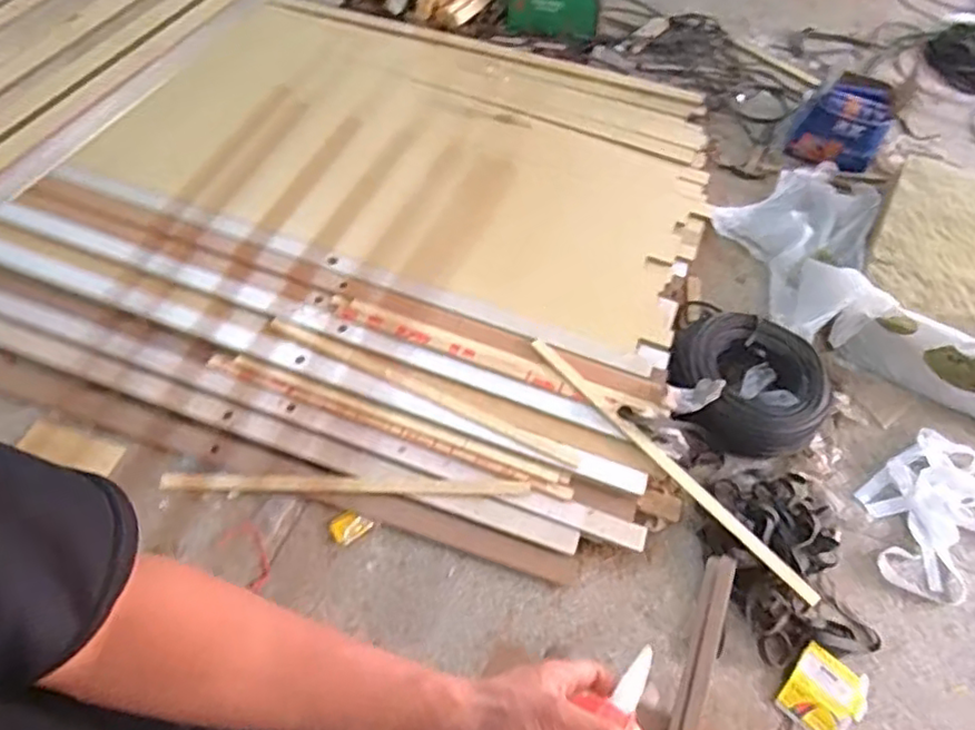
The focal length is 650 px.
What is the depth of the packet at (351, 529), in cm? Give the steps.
Endpoints: (333, 542), (368, 519)
Real size ≈ 10.3 cm
Size in pixels = √((368 − 333)² + (542 − 519)²) = 42 px
Distance from the camera = focal length × real size ÷ size in pixels = 650 × 10.3 ÷ 42 = 159.4 cm
